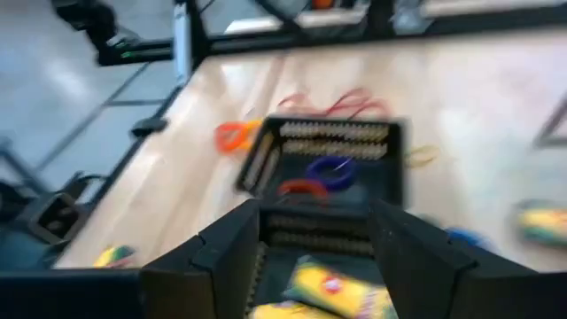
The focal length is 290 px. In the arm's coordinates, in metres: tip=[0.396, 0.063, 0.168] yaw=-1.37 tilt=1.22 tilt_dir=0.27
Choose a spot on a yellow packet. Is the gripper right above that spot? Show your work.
Yellow packet: pixel (337, 290)
Where the gripper would land: below the picture
Gap right in the picture: about 0.006 m
Gap up in the picture: about 0.028 m
Picture right, in the arm's axes = (cos(yaw), sin(yaw)) = (cos(-1.37), sin(-1.37)) = (0.199, -0.980)
Picture up, in the arm's axes = (-sin(yaw), cos(yaw)) = (0.980, 0.199)
Move = gap right * picture right + gap up * picture up = 0.006 * (0.199, -0.980) + 0.028 * (0.980, 0.199) = (0.029, 0.000) m
New position = tip + move = (0.396, 0.063) + (0.029, 0.000) = (0.425, 0.063) m
Distance to move = sqrt(0.029^2 + 0.000^2) = 0.029 m
Lined up (within 0.02 m)? 0.029 >= 0.02, so no
